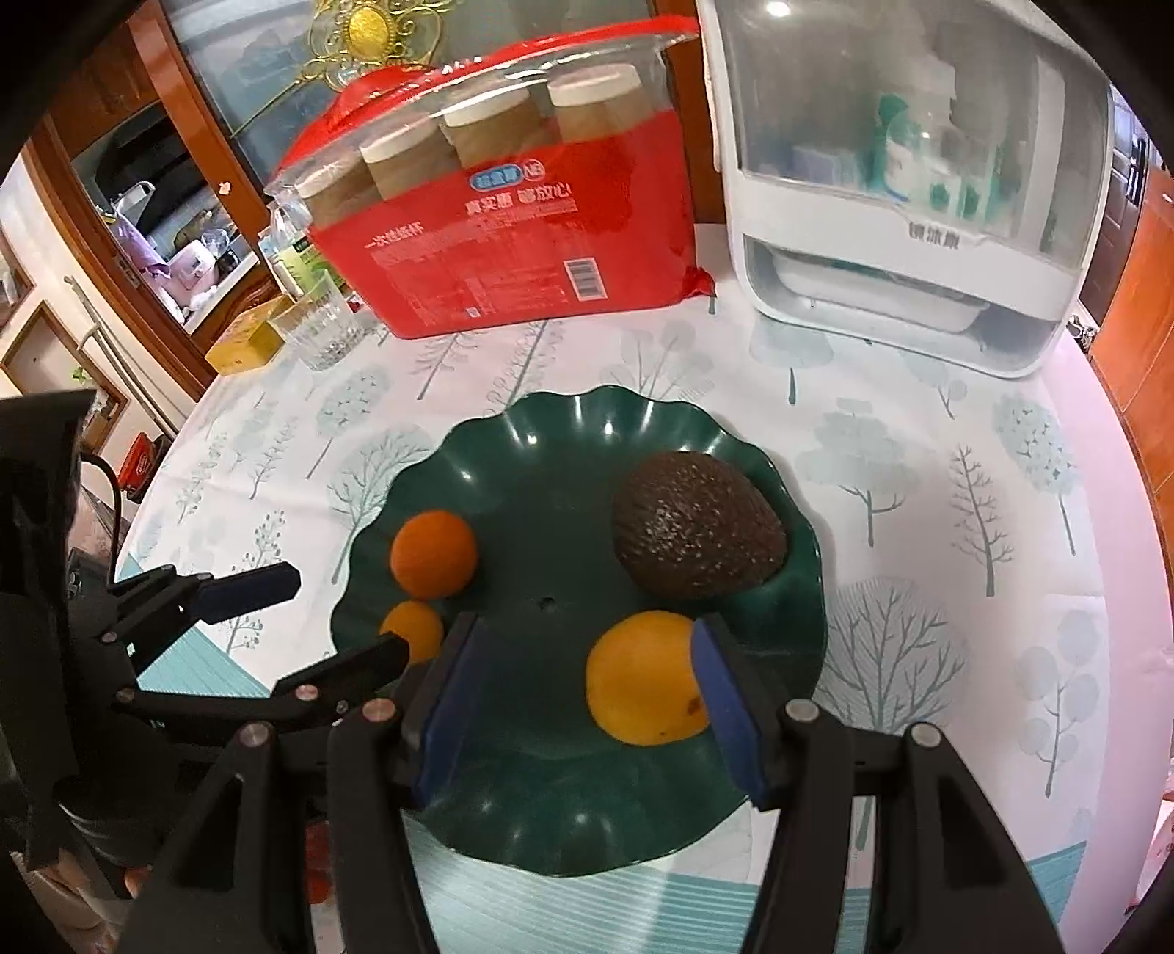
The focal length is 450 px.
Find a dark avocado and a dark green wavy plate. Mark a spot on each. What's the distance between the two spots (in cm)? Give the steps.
Dark avocado: at (695, 531), depth ≈ 16.1 cm
Dark green wavy plate: at (544, 793), depth ≈ 16.1 cm
Gap across the image ≈ 12.7 cm
Depth gap = 16.1 - 16.1 = 0.0 cm
Distance = sqrt(gap across the image^2 + depth gap^2) = sqrt(12.7^2 + 0.0^2) = 12.7 cm
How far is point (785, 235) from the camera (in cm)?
20.5
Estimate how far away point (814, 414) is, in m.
0.237
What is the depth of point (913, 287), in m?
0.204
